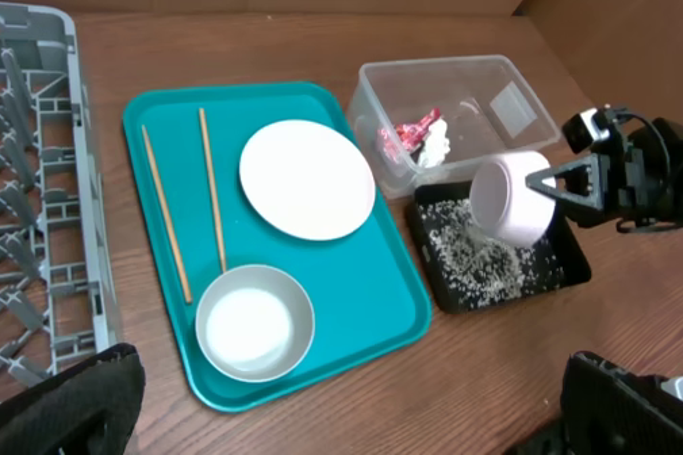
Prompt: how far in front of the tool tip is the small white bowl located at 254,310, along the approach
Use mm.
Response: 320mm.

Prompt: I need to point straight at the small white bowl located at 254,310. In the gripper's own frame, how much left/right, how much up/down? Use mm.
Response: Left: 110mm, down: 241mm.

